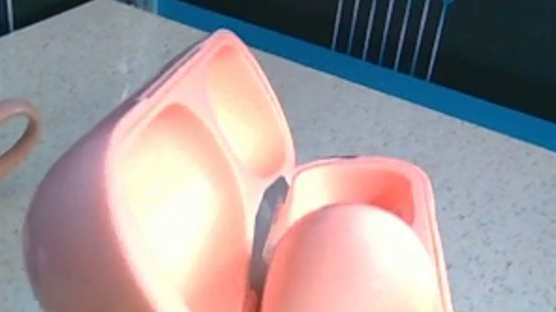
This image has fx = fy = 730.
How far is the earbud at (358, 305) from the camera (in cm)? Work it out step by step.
Actual size ~ 1.5 cm
Edges: (262, 305), (434, 305)
Apparent size = 434 - 262 = 172 px
Depth = focal length * actual size / apparent size = 730 * 1.5 / 172 = 6.4 cm
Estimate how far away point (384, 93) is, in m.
0.739
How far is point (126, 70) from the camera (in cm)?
67.9
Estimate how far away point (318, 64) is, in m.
0.774
